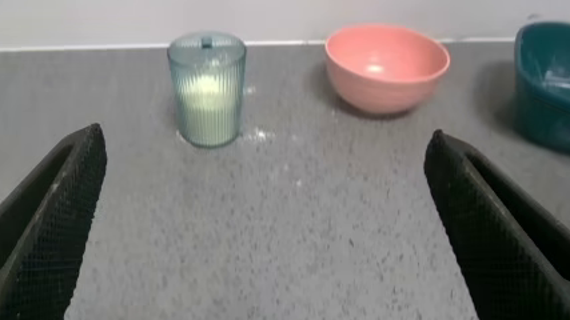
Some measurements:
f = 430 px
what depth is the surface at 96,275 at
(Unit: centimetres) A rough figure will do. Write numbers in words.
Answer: Thirty-six centimetres.
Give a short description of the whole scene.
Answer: A ribbed see-through cup with a bluish-green tint and a pink bowl stand towards the back of a speckled grey surface, near a pale wall. A dark teal container is cut off by the right edge. Two black gripper fingers reach in from the lower left and lower right.
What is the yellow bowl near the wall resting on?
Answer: The bowl is pink, on a grey surface.
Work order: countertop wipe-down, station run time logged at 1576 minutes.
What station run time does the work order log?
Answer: The logged station run time is 1576 minutes.
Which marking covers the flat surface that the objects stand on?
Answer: Small dark speckles
